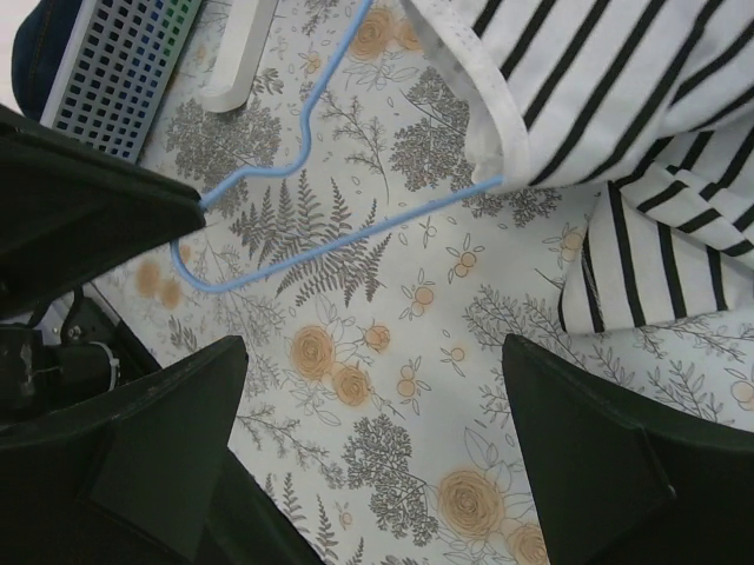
Give the horizontal offset in the image from the fingertips to the perforated white basket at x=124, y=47. Measure in centimeters. Return JSON. Use signs: + is right.
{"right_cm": -21.4}

Must the end effector translate rightward to align with the black-and-white striped garment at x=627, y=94? Return JSON.
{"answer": true}

Moving forward 20 cm along where it's aimed, does the hand stay short of the black-and-white striped garment? Return JSON.
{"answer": false}

How deep is the perforated white basket relative to the fingertips, in the gripper's pointing direction in centimeters? Return JSON.
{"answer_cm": 32.1}

